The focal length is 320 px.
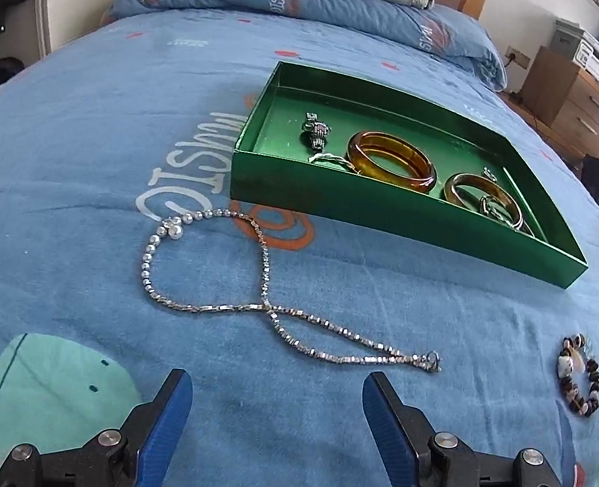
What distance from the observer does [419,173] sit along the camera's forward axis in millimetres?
264

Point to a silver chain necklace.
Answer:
(219,308)

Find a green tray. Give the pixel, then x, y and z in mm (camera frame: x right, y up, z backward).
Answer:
[375,212], at (46, 20, -192)

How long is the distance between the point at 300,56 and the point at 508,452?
578 mm

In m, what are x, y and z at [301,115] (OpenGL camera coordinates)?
(0.003, 0.126, -0.299)

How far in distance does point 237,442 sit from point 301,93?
1.121 feet

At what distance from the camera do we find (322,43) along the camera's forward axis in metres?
0.617

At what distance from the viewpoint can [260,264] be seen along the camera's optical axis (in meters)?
0.166

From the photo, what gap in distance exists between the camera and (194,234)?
0.561 feet

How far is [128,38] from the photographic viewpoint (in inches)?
20.83

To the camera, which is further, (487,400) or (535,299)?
(535,299)

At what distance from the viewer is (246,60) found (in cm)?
41.7

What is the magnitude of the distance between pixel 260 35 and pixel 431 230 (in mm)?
625

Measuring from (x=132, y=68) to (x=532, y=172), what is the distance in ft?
1.739

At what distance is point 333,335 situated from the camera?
0.482 feet

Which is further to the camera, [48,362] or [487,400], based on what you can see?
[487,400]

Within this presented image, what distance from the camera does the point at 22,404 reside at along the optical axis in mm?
91

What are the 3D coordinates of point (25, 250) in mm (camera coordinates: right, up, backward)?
(-166, 3, -143)

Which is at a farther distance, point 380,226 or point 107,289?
point 380,226
